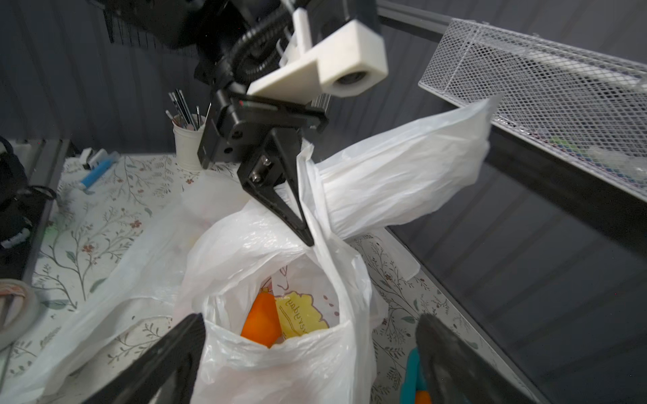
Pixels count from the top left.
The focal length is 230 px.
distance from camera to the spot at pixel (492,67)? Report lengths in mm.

Approximately 370 millimeters.

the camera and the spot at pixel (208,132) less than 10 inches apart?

Yes.

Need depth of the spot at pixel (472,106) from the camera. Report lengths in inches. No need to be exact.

Maybe 5 inches.

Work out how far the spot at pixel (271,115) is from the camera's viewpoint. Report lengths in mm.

It's roughly 154 millimeters from the lens.

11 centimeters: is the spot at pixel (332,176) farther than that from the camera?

Yes.

